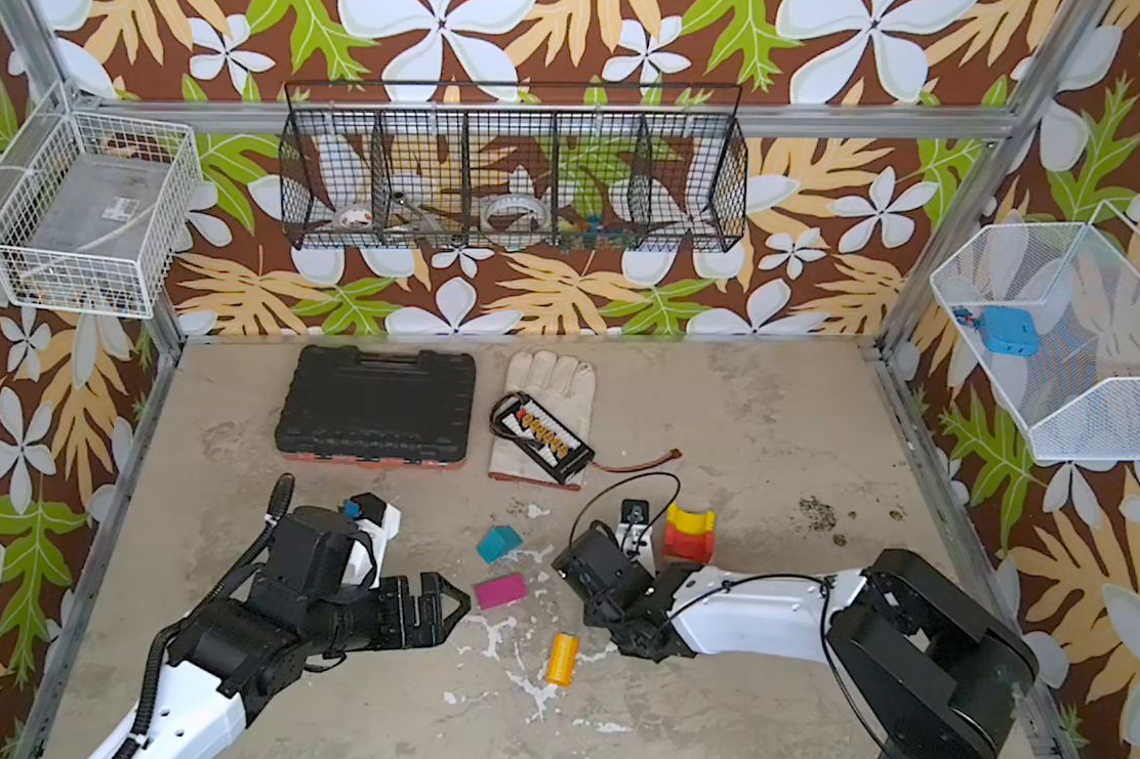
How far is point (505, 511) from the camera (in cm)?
102.6
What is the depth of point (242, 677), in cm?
52.6
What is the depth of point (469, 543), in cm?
99.6
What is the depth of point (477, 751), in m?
0.83
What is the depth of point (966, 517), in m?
1.08
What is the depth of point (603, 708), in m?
0.86
